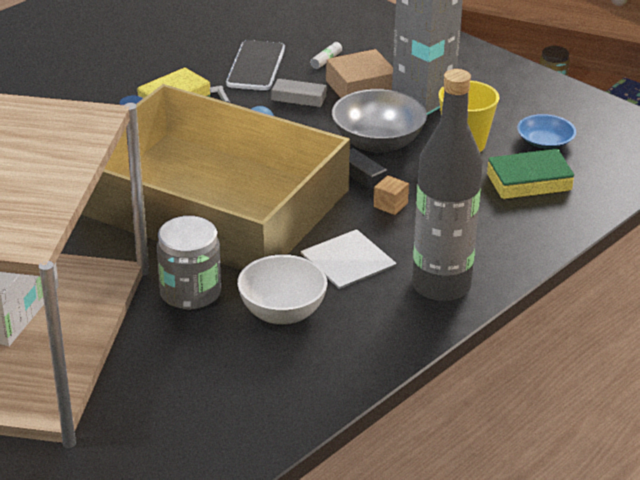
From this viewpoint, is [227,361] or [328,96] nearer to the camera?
[227,361]

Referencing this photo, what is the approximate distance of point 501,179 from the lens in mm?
1947

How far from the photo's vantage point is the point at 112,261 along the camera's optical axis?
1.81 meters

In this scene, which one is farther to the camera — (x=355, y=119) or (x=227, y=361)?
(x=355, y=119)

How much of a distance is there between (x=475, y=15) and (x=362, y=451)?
157.6 cm

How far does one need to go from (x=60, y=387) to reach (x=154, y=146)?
0.62 metres

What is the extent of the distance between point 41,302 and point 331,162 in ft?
1.41

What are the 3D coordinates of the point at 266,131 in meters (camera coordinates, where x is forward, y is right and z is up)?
(1.980, -0.075, 0.152)

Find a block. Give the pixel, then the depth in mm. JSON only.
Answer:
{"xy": [365, 169], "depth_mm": 1968}

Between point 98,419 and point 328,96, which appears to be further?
point 328,96

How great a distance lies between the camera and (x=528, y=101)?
2.17 meters

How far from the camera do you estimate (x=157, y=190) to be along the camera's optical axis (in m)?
1.82

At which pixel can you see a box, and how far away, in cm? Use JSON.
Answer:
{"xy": [359, 73], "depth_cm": 215.8}

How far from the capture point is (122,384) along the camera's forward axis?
1.64 meters

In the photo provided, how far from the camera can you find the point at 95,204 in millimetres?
1891

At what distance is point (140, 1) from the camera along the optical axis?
2.43m

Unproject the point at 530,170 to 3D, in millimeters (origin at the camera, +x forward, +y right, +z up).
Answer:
(1965, 293, 97)

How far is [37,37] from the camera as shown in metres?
2.32

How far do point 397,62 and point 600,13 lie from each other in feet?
4.65
